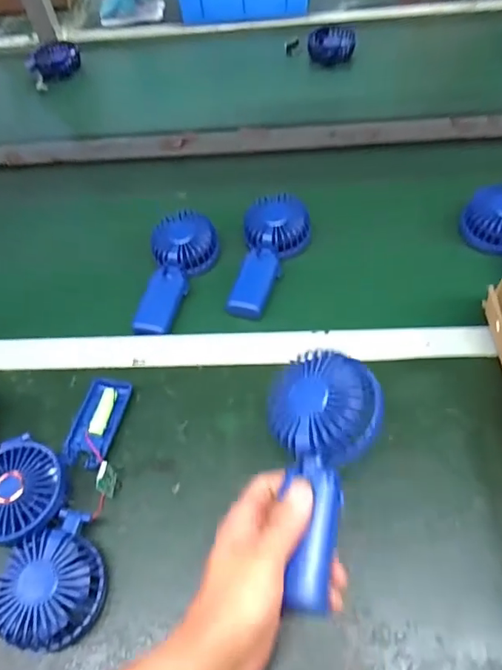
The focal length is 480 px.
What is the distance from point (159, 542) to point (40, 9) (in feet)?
3.47

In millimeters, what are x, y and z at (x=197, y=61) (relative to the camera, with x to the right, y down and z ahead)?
(-108, -558, 988)

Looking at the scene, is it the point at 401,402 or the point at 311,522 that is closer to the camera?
the point at 311,522

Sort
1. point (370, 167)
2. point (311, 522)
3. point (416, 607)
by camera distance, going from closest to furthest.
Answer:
point (311, 522), point (416, 607), point (370, 167)

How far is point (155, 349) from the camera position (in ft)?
1.80

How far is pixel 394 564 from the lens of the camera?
402mm

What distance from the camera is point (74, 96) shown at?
0.99 m

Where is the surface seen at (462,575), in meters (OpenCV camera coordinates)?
(0.172, 0.195, 0.393)

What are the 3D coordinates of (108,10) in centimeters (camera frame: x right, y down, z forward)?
(-31.1, -70.8, 105.8)

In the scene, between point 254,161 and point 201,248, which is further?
point 254,161

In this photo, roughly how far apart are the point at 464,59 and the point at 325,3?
62.7 centimetres

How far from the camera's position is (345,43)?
902mm

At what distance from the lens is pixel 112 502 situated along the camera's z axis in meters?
0.45

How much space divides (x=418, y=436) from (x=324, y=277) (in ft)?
2.06

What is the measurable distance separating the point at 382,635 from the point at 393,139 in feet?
2.24

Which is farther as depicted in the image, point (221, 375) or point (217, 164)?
point (217, 164)

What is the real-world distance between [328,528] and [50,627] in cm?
22.7

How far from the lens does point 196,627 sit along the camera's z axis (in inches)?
11.49

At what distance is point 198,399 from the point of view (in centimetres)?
52.1

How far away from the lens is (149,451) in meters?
0.48

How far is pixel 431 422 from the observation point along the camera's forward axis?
0.48m

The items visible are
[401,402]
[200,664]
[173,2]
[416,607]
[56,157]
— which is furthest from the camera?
[173,2]

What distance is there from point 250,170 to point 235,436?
65.0 cm
